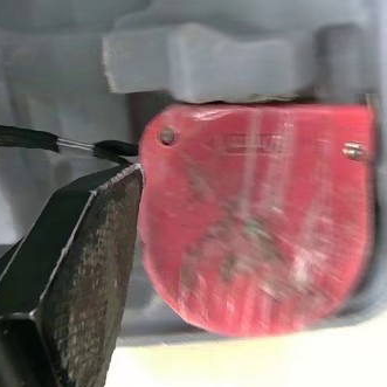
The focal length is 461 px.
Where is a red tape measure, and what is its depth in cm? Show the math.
Location: (255, 220)
Endpoints: (257, 104), (257, 335)
Size in the image = 335 - 104 = 231 px
Physical size: about 5.7 cm
Distance = focal length * physical size / size in the image = 461 * 5.7 / 231 = 11.4 cm
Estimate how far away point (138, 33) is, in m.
0.11
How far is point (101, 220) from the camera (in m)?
0.07
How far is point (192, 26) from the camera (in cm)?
11.2
